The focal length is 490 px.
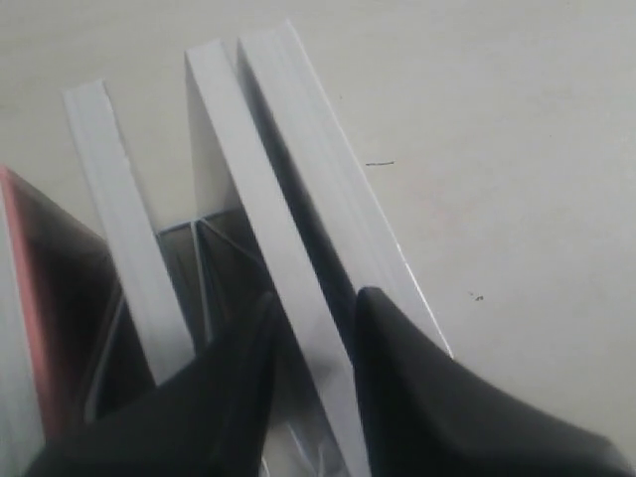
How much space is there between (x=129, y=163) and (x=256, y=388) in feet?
0.252

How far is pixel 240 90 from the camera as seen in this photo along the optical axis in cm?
14.4

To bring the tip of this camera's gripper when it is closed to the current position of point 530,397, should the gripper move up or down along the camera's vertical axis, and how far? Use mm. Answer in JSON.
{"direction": "down", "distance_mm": 92}

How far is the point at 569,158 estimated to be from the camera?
391 millimetres

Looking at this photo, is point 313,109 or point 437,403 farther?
point 313,109

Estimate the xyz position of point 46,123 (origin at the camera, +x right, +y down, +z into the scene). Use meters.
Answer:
(-0.190, -0.065, 0.348)

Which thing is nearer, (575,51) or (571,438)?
(571,438)

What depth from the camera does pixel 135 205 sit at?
0.128 m

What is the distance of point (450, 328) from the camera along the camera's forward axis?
1.130 ft

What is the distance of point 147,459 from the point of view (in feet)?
0.165

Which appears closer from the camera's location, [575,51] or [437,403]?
[437,403]

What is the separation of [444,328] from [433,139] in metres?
0.143

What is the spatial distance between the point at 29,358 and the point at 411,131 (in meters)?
0.316

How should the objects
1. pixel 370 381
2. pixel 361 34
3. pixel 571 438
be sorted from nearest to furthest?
pixel 571 438, pixel 370 381, pixel 361 34

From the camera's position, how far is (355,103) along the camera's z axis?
0.381 m

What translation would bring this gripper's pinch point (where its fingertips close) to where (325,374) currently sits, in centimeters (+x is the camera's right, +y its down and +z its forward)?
(0.1, 0.8, 0.4)

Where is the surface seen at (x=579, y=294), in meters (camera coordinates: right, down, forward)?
(0.194, 0.058, 0.363)

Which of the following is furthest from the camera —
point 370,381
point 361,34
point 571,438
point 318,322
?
point 361,34

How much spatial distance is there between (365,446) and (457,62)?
35.1 centimetres

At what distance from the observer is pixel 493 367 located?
341 mm

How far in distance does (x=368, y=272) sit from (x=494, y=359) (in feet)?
0.826

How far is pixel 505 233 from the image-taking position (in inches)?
14.49

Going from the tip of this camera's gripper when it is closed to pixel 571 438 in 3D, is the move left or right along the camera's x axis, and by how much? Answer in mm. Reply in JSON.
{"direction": "right", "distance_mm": 29}

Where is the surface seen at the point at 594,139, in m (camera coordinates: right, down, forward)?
(0.225, -0.062, 0.398)

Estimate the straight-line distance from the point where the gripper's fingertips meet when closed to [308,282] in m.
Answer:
0.018

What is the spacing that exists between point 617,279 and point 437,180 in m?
0.152

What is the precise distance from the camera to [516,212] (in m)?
0.373
